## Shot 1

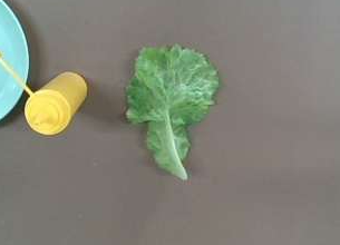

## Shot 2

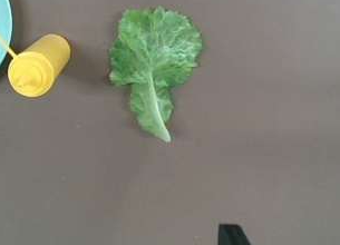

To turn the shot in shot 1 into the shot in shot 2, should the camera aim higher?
no
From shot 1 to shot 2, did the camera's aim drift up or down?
down
